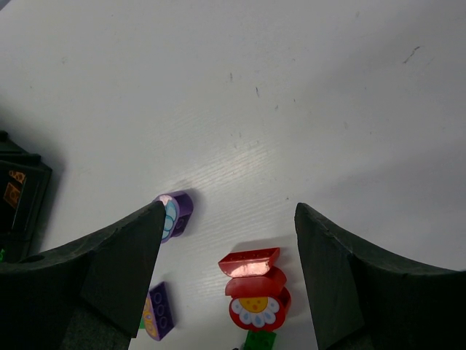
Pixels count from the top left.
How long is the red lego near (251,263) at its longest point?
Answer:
6.2 centimetres
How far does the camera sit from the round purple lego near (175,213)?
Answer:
33.0 centimetres
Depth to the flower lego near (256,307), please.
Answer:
30.0 centimetres
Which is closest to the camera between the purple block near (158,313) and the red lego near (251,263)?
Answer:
the red lego
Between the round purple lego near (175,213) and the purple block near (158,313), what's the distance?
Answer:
13.8 centimetres
